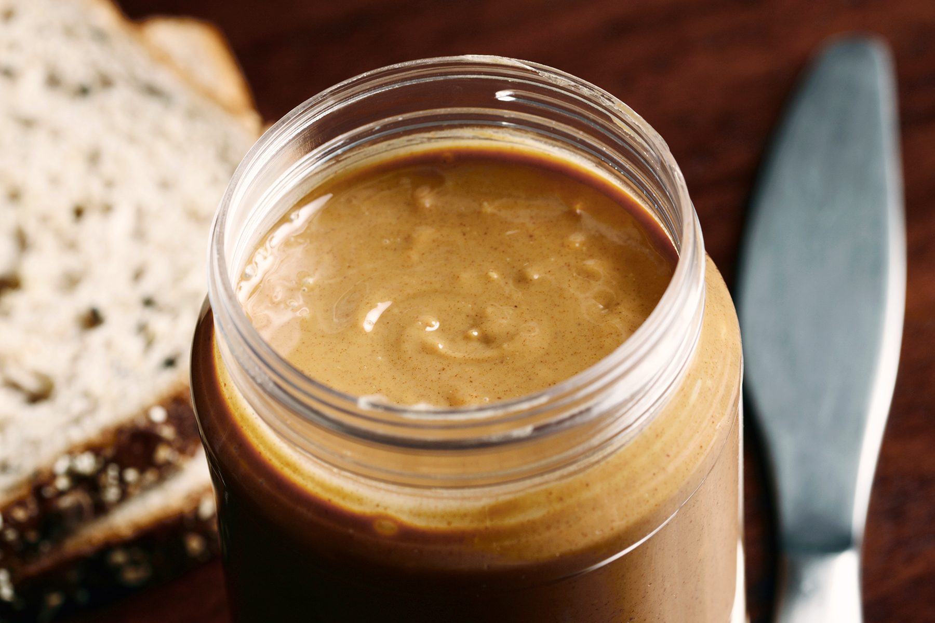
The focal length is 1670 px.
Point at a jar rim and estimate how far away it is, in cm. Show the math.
Pixel: (489, 410)
Edges: (212, 268), (698, 234)
Size in pixels = √((698 - 212)² + (268 - 234)²) = 487 px
Real size ≈ 6.9 cm
Distance = focal length × real size / size in pixels = 1670 × 6.9 / 487 = 23.7 cm
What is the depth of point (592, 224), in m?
0.272
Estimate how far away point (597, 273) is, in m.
0.262
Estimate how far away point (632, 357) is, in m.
0.229
